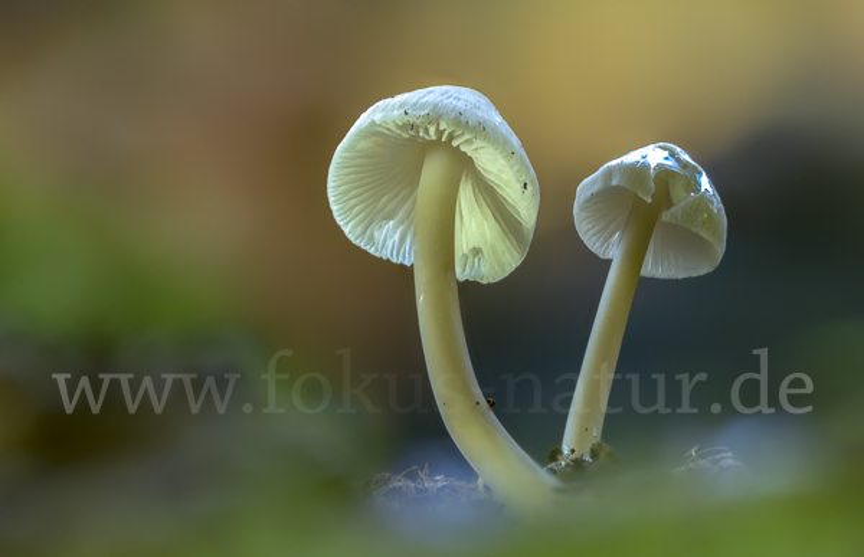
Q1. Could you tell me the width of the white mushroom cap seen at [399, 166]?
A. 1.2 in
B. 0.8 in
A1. B.

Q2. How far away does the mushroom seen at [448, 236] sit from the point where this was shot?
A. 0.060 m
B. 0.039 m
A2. A.

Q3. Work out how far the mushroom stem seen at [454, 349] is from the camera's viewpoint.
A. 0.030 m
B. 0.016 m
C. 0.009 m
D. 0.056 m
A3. D.

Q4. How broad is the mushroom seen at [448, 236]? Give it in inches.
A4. 0.7 in

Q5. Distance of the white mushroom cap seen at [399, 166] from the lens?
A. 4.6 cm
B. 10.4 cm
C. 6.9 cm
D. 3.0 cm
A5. C.

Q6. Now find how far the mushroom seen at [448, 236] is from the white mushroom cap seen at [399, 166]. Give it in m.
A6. 0.014 m

